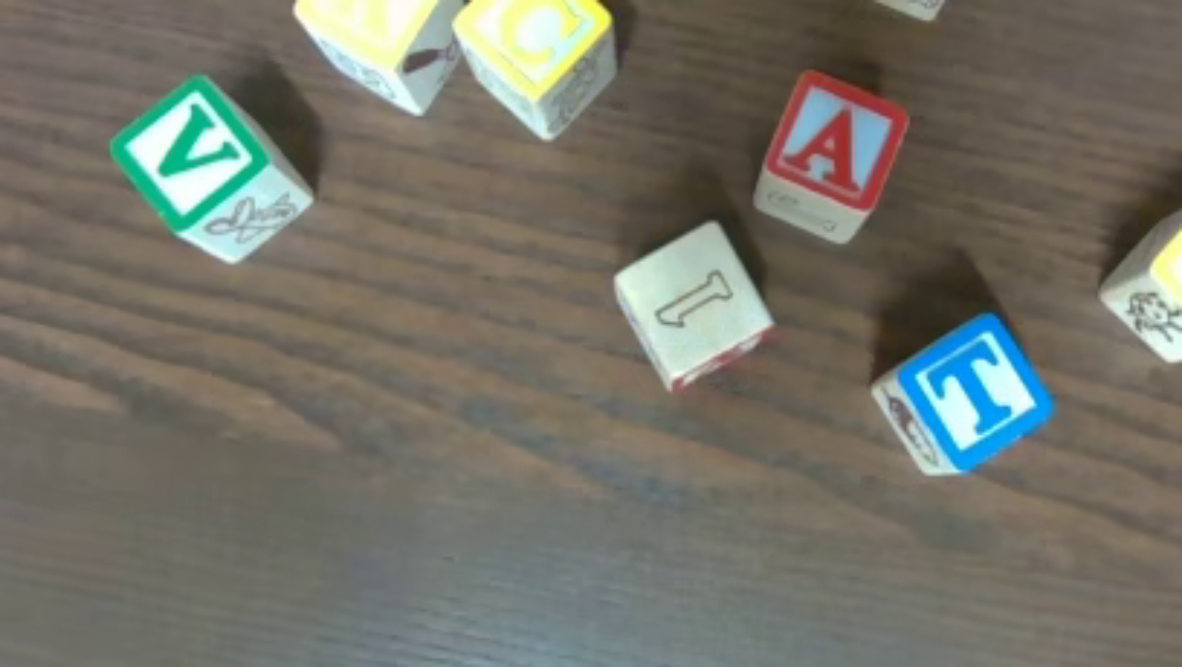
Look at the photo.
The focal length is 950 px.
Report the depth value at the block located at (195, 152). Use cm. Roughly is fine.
23 cm.

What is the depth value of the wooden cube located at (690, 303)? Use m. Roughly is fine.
0.23 m.

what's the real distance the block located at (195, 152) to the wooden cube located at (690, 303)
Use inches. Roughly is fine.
5 in.

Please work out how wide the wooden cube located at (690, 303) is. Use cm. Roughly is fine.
3 cm.

